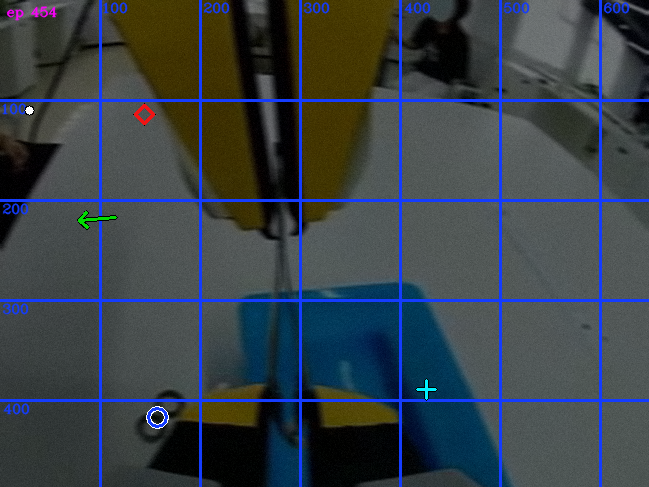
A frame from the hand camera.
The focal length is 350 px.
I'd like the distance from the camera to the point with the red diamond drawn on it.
0.470 metres

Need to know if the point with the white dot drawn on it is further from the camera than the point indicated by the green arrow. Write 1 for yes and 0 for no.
1

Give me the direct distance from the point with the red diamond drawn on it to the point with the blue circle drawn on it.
0.460 metres

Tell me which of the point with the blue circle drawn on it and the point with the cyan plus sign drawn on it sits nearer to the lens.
The point with the blue circle drawn on it

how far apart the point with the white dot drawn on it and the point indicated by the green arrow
2.816 metres

